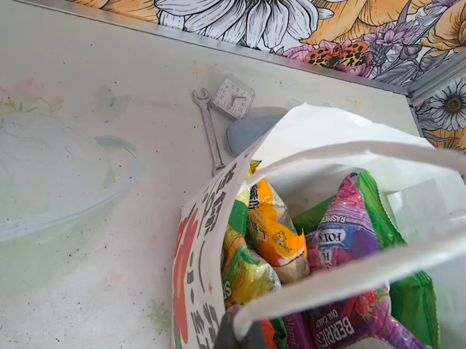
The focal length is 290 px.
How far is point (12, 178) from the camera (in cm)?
32.1
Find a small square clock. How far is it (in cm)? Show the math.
Location: (235, 95)
Endpoints: (218, 90), (249, 108)
Span in pixels = sqrt((249 - 218)^2 + (108 - 90)^2) = 36 px
Real span: about 5.8 cm
Depth = focal length * real span / span in pixels = 290 * 5.8 / 36 = 46.7 cm
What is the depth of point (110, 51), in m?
0.431
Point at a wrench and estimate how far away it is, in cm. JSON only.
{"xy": [201, 99], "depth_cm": 46.7}
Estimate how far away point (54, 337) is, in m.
0.288
